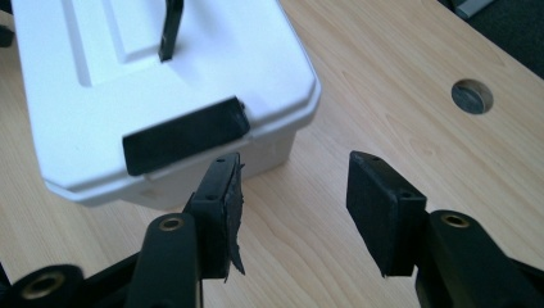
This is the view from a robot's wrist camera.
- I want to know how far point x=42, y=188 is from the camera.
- approx. 0.299 m
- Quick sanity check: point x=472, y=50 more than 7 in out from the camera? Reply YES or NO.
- YES
